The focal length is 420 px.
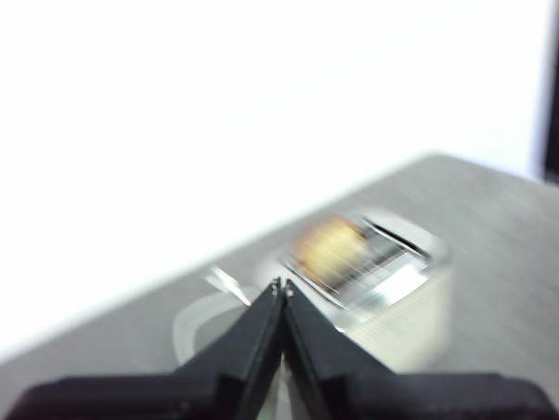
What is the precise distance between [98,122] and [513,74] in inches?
50.22

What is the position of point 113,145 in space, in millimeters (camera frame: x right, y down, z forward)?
(-296, -116, 757)

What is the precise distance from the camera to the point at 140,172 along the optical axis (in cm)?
80.1

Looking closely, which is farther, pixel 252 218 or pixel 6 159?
pixel 252 218

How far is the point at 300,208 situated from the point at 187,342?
45.6cm

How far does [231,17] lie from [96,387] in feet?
2.735

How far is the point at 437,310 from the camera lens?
60.0cm

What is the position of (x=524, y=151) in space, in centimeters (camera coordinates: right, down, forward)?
(92.7, -22.0, 160.0)

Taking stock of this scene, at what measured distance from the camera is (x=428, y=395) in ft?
0.176

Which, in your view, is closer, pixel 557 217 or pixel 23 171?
pixel 23 171

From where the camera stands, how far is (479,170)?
110.4 centimetres

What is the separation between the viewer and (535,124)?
157.0 cm

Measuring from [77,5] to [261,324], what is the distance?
0.719m

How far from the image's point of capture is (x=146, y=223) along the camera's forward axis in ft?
2.776

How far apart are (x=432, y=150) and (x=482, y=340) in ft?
2.441

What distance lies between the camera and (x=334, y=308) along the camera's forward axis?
0.510 meters

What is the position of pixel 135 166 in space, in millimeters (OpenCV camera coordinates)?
(-270, -81, 792)

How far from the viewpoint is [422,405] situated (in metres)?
0.052

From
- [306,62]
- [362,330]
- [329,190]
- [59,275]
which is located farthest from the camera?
[329,190]

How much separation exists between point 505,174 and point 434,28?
0.418m

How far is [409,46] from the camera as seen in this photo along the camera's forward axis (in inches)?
42.10

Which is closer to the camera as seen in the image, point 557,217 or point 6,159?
point 6,159

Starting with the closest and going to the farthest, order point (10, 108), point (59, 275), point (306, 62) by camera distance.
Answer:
1. point (10, 108)
2. point (59, 275)
3. point (306, 62)
